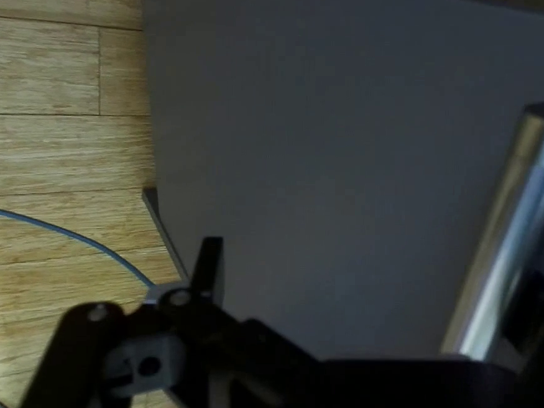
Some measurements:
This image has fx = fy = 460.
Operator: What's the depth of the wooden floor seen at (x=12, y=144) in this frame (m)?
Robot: 0.699 m
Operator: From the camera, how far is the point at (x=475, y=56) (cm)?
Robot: 21.0 cm
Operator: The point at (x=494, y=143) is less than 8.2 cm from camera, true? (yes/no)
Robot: no
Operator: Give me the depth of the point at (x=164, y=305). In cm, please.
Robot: 11.1 cm
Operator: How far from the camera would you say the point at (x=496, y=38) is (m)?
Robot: 0.201 m
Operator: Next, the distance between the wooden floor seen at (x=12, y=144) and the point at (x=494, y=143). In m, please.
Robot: 0.707 m
